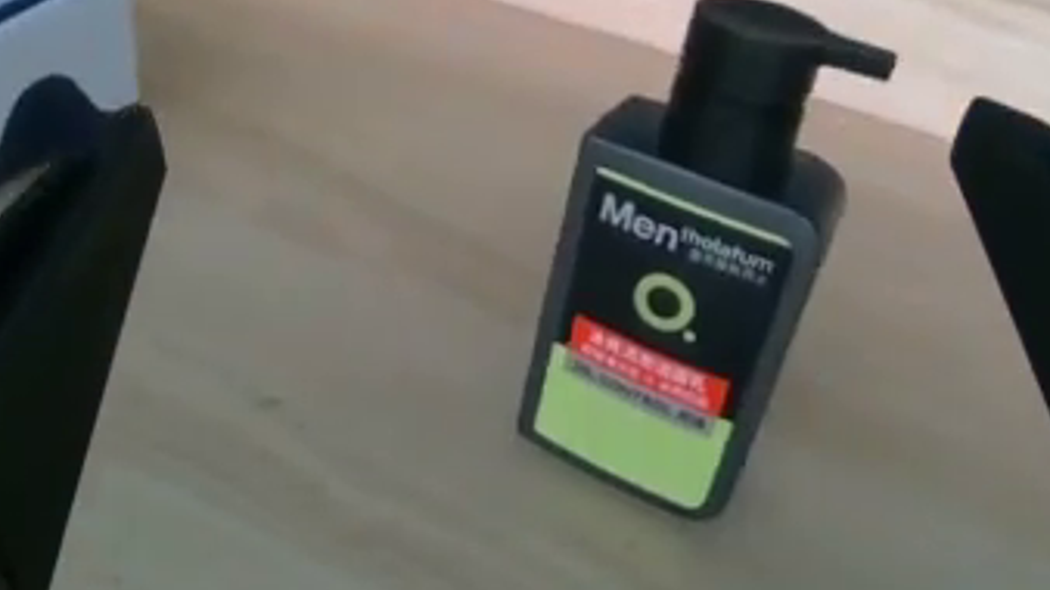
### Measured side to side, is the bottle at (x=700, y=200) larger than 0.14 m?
no

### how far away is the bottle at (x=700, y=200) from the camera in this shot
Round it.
Somewhere near 0.25 m.

